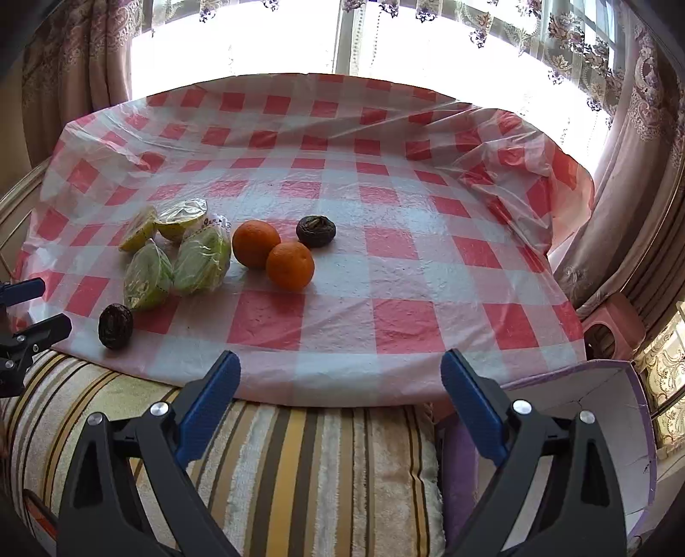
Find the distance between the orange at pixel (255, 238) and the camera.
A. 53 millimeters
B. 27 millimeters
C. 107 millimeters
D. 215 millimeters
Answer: D
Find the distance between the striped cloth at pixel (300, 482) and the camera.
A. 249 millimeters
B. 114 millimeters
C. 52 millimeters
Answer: B
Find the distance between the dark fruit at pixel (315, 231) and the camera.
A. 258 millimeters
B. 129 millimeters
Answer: A
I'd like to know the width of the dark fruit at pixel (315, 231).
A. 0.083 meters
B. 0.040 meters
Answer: B
